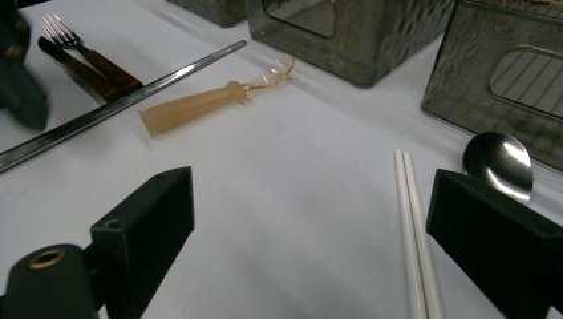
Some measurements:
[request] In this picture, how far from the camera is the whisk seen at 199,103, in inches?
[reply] Around 8.6 inches.
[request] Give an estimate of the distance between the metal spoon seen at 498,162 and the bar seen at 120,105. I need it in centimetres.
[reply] Around 26.9 centimetres.
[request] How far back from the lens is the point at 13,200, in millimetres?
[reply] Around 182 millimetres.
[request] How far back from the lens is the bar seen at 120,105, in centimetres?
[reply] Around 23.7 centimetres.
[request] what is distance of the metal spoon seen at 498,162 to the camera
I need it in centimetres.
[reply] Around 15.7 centimetres.
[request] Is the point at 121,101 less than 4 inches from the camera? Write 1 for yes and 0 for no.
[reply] 0
